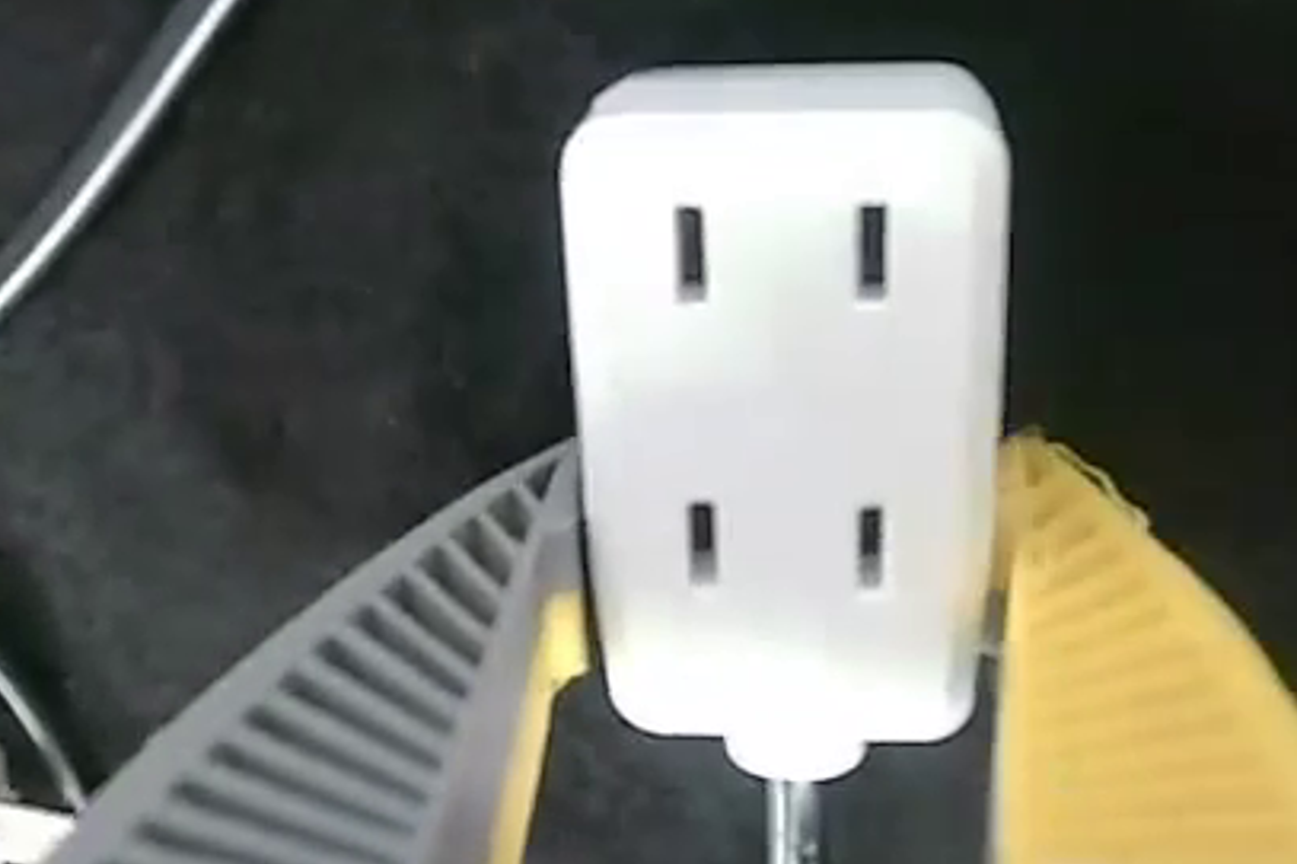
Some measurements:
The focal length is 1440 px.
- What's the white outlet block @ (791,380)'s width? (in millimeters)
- 31 millimeters
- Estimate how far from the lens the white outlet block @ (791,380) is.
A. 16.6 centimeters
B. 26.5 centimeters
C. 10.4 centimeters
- C
